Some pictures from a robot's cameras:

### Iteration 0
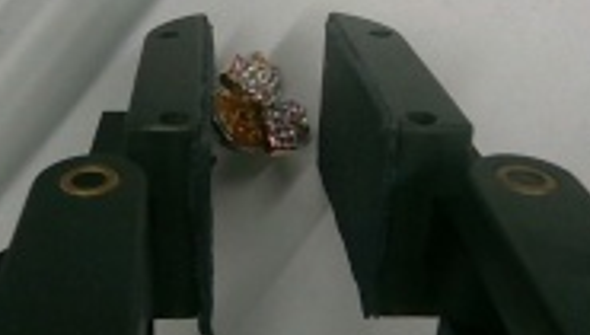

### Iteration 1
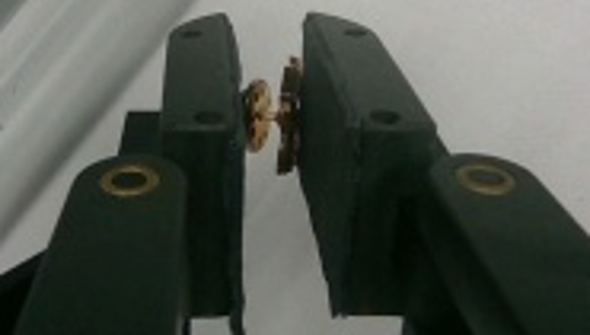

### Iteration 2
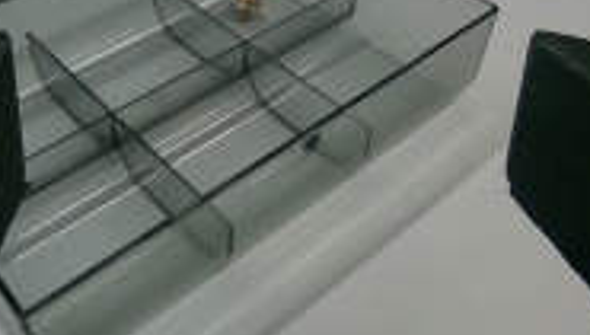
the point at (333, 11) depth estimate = 0.282 m.
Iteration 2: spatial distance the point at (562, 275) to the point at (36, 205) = 0.166 m.
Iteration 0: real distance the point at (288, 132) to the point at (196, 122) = 0.033 m.
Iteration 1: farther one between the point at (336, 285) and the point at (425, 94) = The point at (425, 94).
